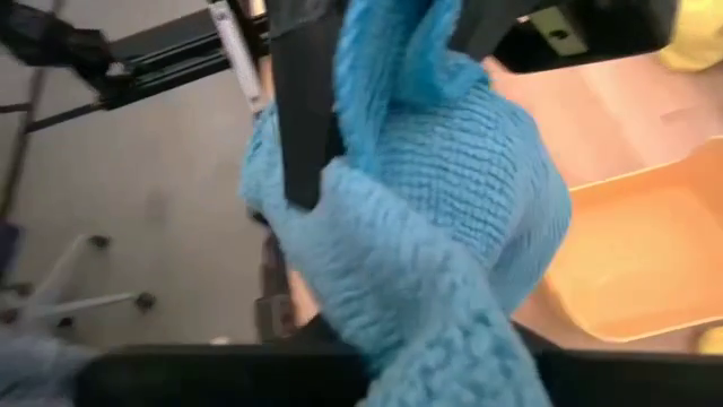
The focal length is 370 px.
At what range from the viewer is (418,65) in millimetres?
78

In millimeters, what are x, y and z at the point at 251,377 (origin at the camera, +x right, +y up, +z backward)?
(-11, -16, -35)

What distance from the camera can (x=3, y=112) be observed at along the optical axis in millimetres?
2137

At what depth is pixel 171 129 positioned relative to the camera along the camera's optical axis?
5.847 feet

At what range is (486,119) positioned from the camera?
0.085 meters

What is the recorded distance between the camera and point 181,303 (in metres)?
1.399

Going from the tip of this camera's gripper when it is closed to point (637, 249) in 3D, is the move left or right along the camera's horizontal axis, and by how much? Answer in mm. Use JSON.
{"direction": "right", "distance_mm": 270}

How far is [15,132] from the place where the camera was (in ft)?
6.682

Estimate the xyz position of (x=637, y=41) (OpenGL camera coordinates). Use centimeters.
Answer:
(8.7, 5.2, -11.5)

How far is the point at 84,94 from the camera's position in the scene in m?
2.053

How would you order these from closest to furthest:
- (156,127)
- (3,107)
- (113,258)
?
(113,258) < (156,127) < (3,107)

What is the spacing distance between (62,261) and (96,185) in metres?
0.448

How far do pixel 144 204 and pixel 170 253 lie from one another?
0.309 meters

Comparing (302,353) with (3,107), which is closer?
(302,353)

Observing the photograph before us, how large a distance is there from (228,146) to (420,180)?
1.723 m

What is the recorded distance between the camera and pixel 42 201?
177.5 centimetres

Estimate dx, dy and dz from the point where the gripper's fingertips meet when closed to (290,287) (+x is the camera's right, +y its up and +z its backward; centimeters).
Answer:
(-9.6, -7.8, -32.5)

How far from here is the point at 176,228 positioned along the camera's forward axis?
1541 mm

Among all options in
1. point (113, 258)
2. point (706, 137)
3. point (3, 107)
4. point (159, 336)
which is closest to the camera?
point (706, 137)

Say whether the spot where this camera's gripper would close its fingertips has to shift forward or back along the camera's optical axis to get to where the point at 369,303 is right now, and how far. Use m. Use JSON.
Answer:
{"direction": "back", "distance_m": 0.038}

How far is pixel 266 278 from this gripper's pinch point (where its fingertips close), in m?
0.323

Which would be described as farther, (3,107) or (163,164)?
(3,107)

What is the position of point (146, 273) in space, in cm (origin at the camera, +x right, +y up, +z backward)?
(-88.5, -27.3, -148.6)

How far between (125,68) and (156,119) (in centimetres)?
140.9

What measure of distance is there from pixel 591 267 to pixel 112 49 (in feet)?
2.435

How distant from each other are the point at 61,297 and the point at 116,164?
0.649 meters

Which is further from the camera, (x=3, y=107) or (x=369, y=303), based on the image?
(x=3, y=107)
